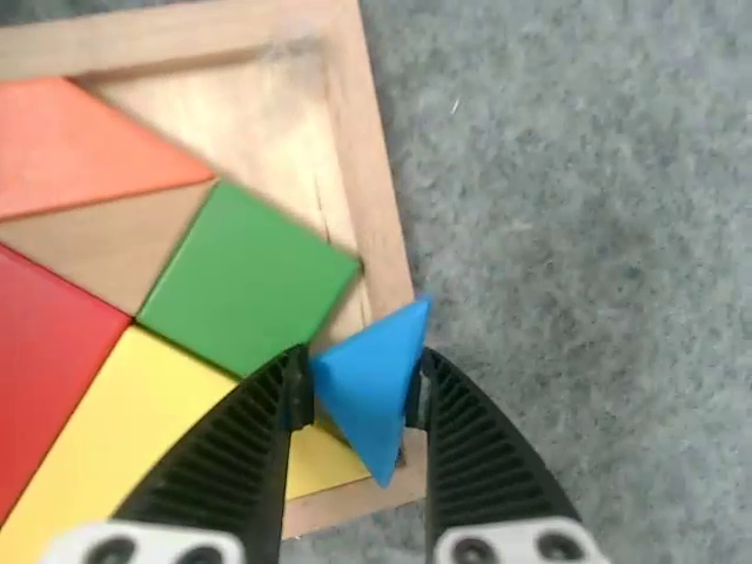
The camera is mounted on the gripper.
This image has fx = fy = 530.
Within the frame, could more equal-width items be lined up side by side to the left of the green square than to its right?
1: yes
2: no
2
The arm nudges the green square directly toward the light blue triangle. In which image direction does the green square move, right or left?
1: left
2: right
2
